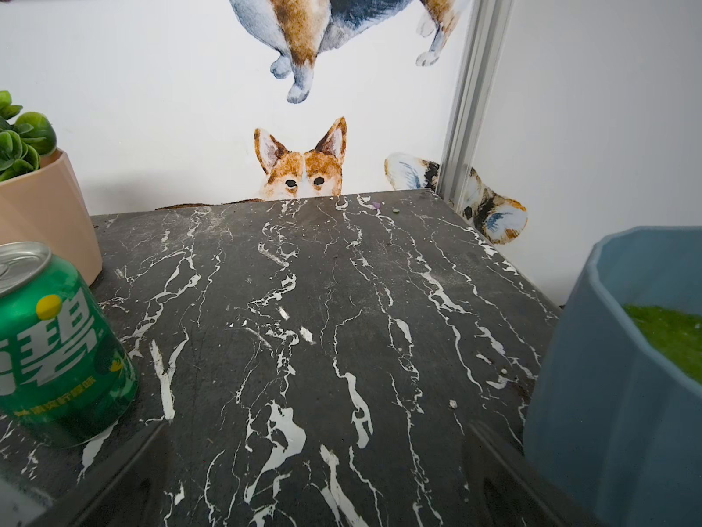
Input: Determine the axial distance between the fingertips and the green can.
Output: 2.0 inches
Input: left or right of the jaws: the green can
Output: left
